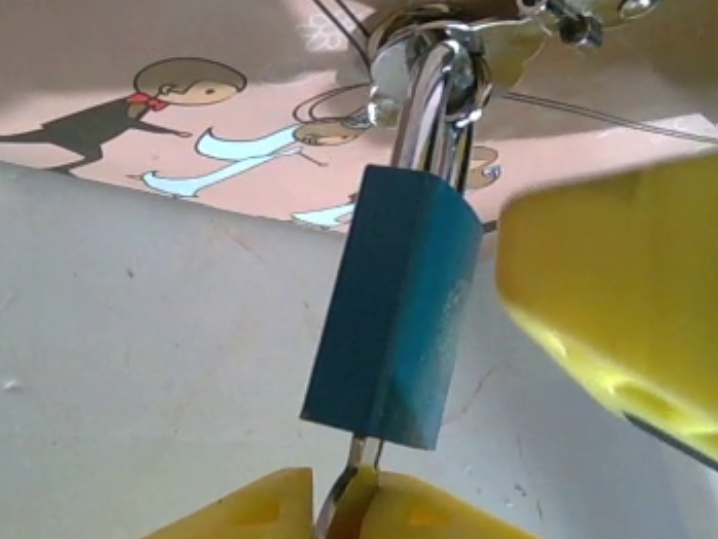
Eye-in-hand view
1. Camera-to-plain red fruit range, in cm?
not found
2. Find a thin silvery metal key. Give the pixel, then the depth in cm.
column 350, row 494, 8 cm
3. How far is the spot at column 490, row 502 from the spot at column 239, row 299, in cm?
about 8 cm
